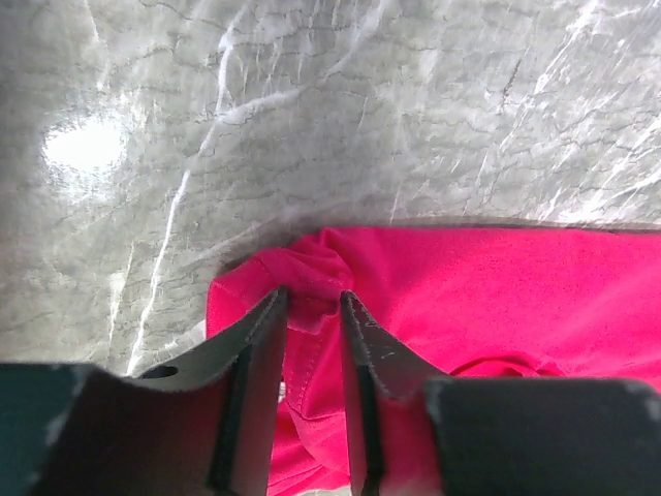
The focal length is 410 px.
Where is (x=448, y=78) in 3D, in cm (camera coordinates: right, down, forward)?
(4.5, -6.5, 15.1)

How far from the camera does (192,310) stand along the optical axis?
0.174 m

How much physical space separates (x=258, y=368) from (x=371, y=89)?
10.4 centimetres

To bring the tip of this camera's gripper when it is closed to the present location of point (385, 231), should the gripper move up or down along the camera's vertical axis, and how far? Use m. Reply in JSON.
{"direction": "up", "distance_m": 0.026}

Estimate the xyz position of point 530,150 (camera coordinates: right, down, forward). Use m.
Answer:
(0.090, -0.045, 0.180)

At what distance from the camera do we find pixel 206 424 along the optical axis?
57 millimetres

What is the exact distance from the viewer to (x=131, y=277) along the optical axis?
0.515 feet

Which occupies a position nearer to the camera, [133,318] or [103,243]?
[103,243]

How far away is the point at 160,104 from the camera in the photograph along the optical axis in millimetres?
127

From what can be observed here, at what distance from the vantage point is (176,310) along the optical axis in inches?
6.76

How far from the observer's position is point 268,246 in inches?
6.60

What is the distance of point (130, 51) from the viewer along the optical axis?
117 millimetres

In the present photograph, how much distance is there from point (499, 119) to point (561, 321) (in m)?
0.143

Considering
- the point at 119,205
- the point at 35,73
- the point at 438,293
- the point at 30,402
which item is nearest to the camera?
the point at 30,402

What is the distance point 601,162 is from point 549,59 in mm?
69

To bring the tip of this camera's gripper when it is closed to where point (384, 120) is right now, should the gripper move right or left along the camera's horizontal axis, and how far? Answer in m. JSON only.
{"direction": "right", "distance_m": 0.027}

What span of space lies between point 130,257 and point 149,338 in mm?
42

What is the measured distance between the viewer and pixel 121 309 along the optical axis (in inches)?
6.44

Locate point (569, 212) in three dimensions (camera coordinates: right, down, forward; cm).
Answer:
(12.6, -2.0, 21.0)

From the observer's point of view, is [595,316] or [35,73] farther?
[595,316]

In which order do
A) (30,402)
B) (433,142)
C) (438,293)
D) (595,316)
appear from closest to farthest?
(30,402) → (433,142) → (438,293) → (595,316)

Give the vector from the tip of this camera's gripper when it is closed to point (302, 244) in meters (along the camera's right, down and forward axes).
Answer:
(-0.005, -0.020, 0.015)

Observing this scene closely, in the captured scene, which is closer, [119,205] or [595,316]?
[119,205]

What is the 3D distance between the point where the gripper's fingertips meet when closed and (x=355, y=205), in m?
0.045

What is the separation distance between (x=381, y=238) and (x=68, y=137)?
120 millimetres

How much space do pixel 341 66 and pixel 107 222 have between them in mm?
98

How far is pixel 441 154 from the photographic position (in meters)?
0.168
